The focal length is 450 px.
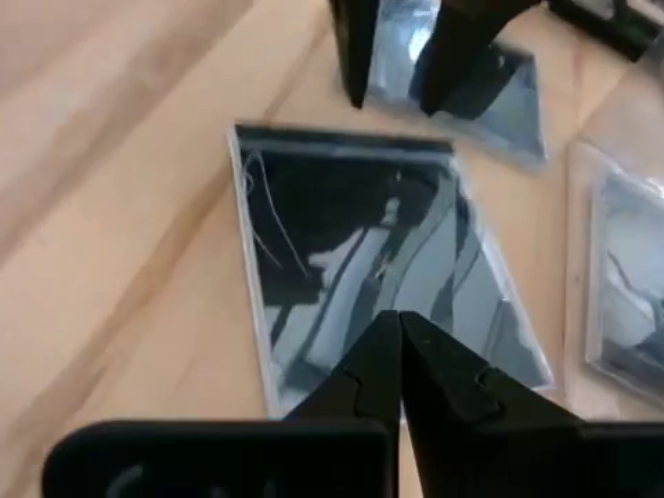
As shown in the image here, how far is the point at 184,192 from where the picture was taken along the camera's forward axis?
0.193 meters

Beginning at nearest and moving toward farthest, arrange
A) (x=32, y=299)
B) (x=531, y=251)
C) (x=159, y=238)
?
(x=32, y=299)
(x=159, y=238)
(x=531, y=251)

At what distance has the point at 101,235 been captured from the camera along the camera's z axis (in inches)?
6.80

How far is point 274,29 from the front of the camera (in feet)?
0.879

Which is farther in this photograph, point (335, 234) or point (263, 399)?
point (335, 234)

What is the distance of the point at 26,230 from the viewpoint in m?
0.165

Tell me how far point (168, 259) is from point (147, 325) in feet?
0.091

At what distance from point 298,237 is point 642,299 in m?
0.209

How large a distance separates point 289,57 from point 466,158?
0.120 m

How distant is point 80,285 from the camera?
16.1cm

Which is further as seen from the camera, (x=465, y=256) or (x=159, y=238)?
(x=465, y=256)

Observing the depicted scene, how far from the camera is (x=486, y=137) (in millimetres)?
283

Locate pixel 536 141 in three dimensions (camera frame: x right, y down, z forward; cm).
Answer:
(13.9, -7.3, 29.8)

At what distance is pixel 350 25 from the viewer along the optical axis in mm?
184

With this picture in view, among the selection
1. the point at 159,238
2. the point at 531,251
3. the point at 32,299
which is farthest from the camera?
the point at 531,251

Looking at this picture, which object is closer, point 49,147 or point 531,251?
point 49,147

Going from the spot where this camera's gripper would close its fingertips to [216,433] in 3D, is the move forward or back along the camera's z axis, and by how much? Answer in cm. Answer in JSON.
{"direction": "back", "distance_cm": 7.3}

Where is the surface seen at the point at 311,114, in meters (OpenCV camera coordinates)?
(-0.011, -0.073, 0.243)

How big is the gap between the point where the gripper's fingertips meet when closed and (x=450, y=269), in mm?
120

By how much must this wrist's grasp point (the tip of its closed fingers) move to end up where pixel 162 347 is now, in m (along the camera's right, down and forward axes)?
(-0.075, 0.015, 0.051)

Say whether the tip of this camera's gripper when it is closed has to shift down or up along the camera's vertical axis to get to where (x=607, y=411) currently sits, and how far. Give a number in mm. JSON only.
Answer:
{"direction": "down", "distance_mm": 59}

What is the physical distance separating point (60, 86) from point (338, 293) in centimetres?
15.1

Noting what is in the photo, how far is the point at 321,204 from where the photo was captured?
0.703 ft

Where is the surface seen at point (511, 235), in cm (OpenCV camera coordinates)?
(10.0, -0.7, 24.5)

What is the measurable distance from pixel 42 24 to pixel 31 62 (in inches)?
1.04

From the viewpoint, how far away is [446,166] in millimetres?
257

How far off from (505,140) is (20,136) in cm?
26.1
